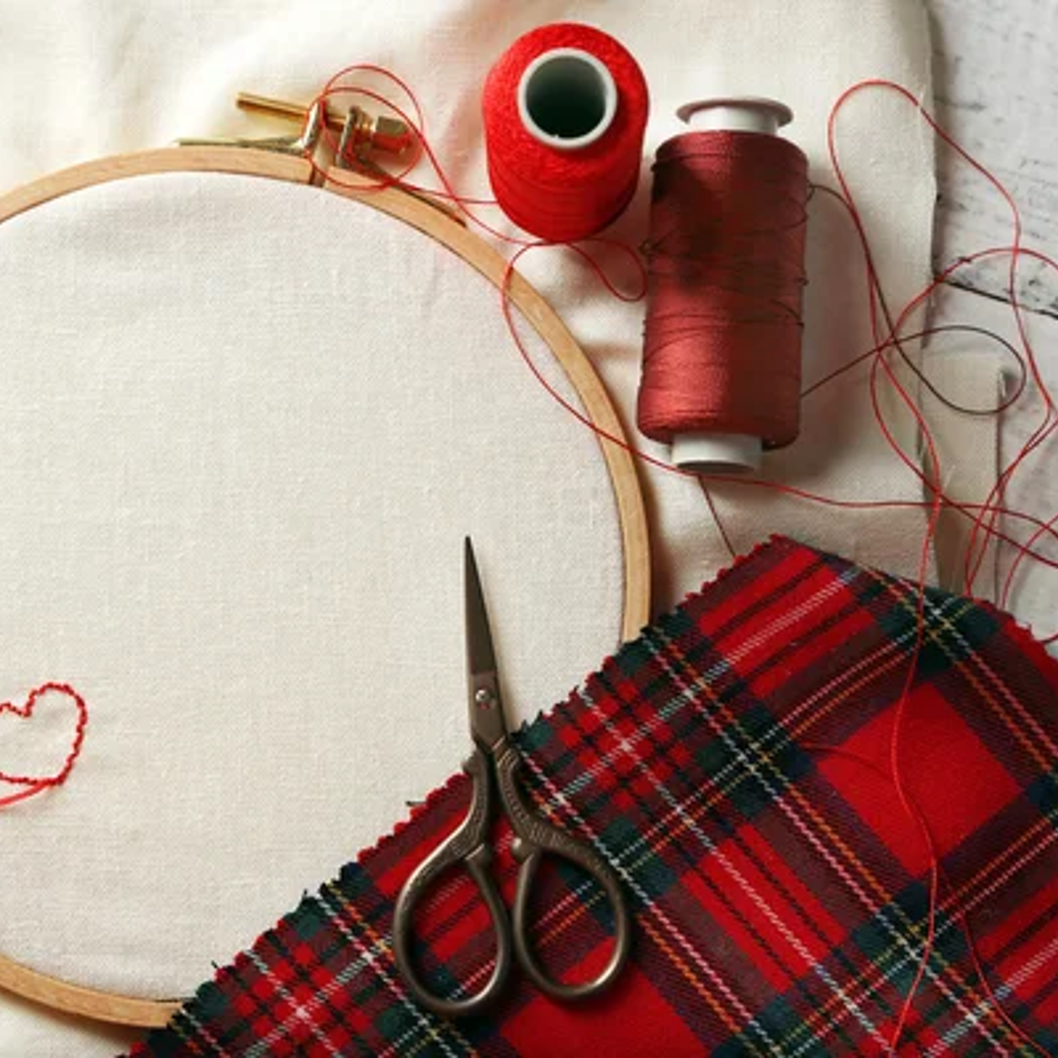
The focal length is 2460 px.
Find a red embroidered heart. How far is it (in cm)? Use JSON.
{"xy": [25, 718], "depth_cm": 50.7}
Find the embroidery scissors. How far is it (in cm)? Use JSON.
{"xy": [525, 847], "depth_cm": 50.5}
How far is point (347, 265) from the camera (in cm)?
52.4
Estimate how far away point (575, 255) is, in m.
0.547
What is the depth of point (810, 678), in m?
0.519
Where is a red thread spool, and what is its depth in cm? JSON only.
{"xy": [726, 289], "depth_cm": 51.8}
